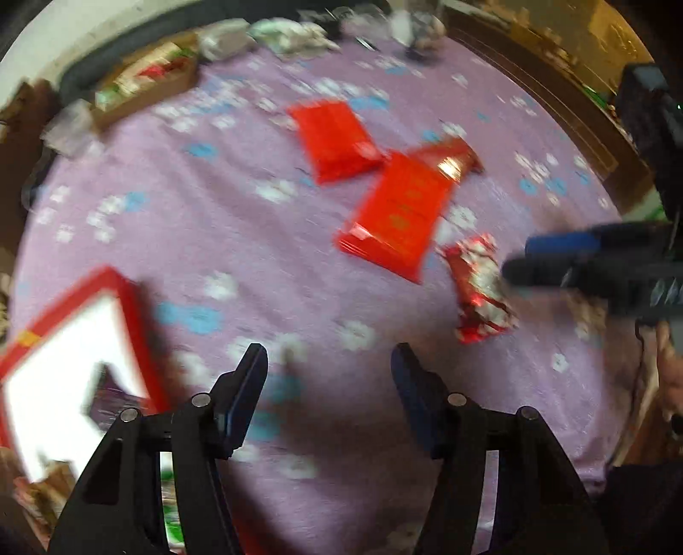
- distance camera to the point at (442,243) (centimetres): 17.9
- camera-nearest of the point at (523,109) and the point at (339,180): point at (339,180)
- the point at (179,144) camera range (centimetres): 20.8
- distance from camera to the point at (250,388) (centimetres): 8.8
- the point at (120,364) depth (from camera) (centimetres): 12.9
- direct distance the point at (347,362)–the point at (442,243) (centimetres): 10.8
